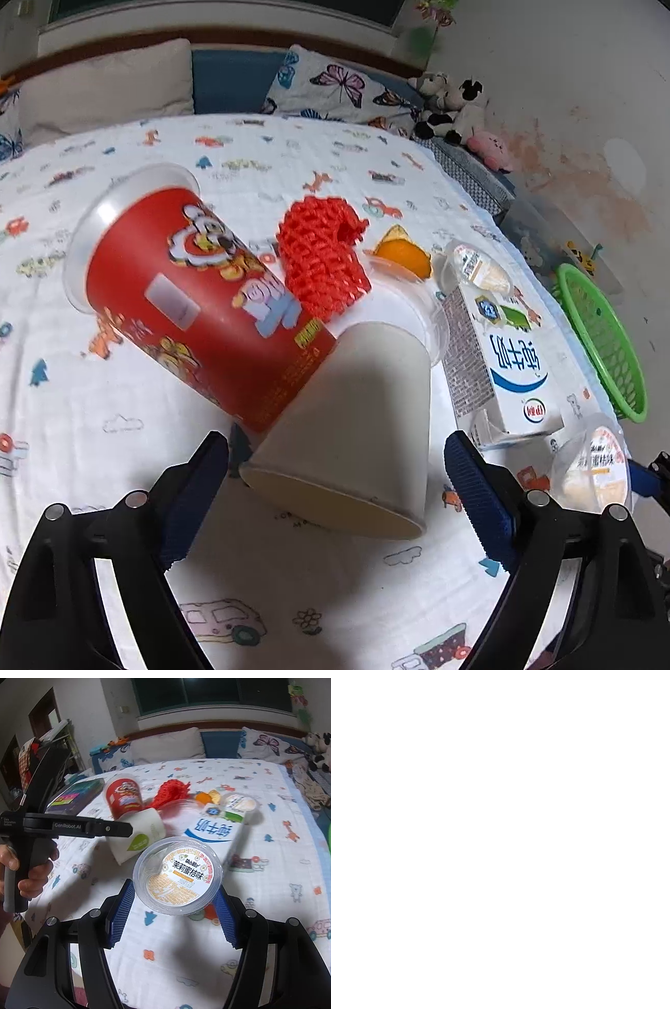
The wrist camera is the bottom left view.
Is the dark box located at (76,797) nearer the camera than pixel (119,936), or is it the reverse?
That's pixel (119,936).
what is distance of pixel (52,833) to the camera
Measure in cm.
Approximately 12.0 centimetres.
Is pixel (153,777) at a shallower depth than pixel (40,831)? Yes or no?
No.
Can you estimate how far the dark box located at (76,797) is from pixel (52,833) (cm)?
It's about 39.4 centimetres.
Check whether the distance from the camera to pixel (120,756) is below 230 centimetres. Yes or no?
Yes.
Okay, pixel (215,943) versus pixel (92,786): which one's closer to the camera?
The nearer one is pixel (215,943).
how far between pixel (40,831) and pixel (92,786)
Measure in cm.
Close to 43.5 centimetres.
